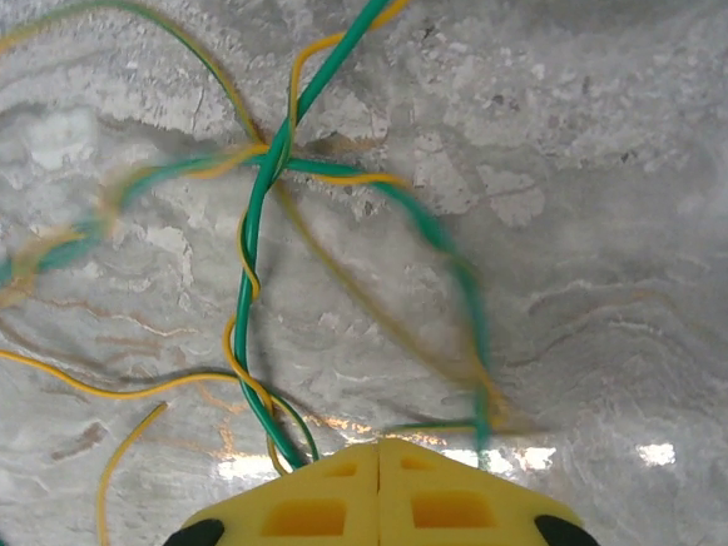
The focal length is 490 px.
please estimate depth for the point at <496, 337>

11.7 centimetres

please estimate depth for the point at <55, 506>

15.9 centimetres

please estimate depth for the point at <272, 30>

12.1 centimetres

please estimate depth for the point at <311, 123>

12.1 centimetres

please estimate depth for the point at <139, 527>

15.2 centimetres

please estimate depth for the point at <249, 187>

12.7 centimetres

